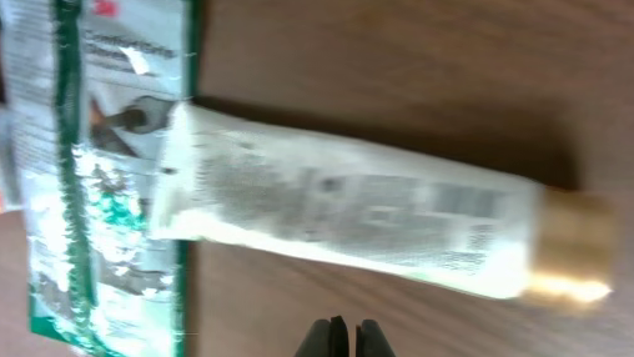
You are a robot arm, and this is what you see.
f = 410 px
Are the camera and point (x=189, y=155) separated by more than 40 centimetres? No
Order point (x=24, y=43) and point (x=416, y=332) by distance to the camera: which is closest? Point (x=416, y=332)
So which is further, point (x=139, y=211) or point (x=308, y=251)? Point (x=139, y=211)
Of the two, point (x=376, y=225) and point (x=81, y=206), which is closest to the camera? Point (x=376, y=225)
If you measured straight from point (x=376, y=225) to point (x=189, y=155) with a ruler, what would you get (centimeters)? 10.9 centimetres
